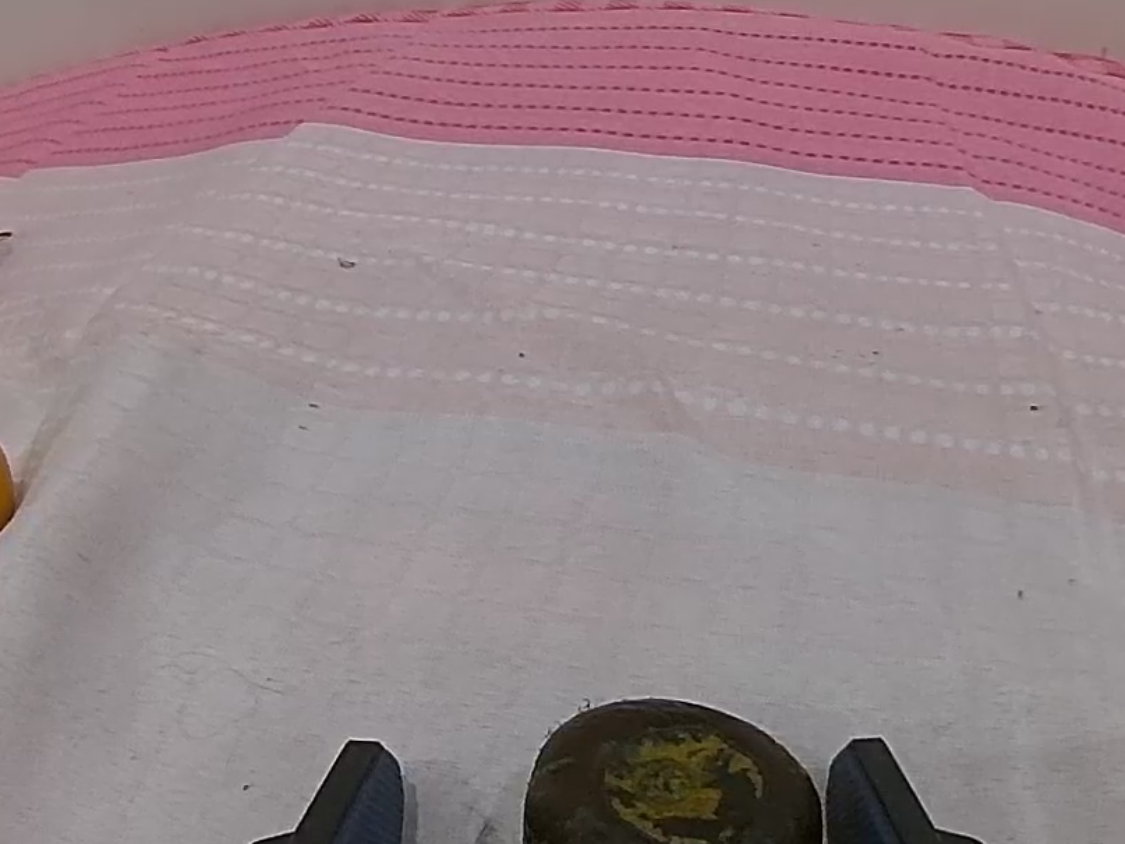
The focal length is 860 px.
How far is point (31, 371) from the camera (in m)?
0.189
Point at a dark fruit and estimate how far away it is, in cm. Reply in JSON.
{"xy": [672, 830], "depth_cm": 9.6}
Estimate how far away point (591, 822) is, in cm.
9.7
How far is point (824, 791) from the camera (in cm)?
12.1
